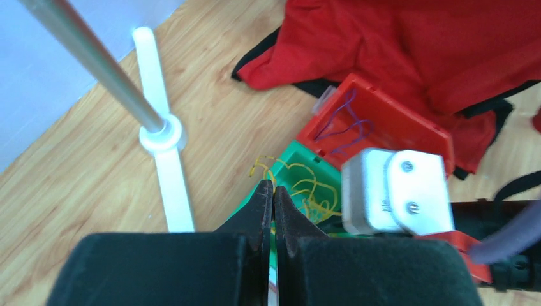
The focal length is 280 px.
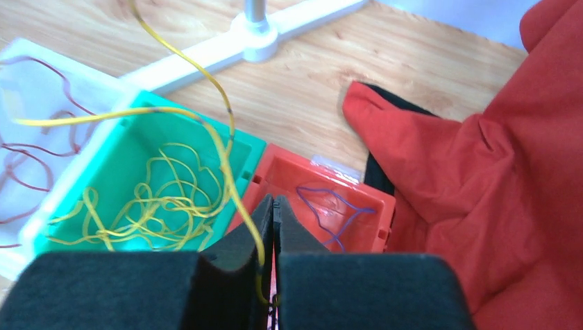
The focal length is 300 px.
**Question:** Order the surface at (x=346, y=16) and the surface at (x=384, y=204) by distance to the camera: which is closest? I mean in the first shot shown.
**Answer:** surface at (x=384, y=204)

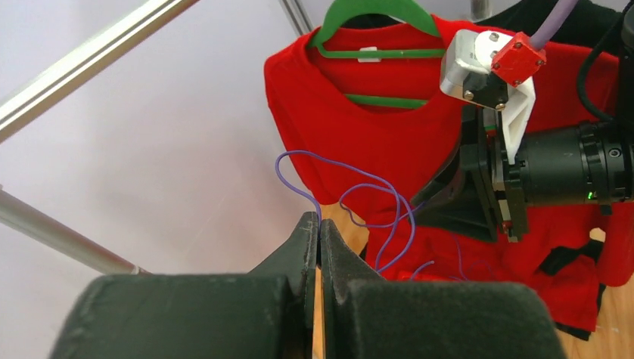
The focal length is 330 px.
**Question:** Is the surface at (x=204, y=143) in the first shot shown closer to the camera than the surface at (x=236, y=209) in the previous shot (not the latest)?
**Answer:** no

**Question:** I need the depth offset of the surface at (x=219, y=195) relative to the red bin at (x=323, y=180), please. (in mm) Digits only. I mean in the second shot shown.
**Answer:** 52

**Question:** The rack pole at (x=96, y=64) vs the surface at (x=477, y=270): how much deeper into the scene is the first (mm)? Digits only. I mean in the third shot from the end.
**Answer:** 83

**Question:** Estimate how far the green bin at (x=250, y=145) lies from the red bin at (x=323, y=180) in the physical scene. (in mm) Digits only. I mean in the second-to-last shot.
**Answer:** 69

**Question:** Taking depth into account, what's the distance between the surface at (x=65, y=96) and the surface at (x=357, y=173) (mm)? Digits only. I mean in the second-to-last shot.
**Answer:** 316

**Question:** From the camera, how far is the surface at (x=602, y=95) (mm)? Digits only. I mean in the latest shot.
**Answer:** 240

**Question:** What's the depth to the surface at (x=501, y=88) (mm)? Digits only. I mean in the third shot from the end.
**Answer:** 297

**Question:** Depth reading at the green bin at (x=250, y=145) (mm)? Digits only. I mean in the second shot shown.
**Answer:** 254

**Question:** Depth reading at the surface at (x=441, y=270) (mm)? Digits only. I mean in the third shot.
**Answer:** 554

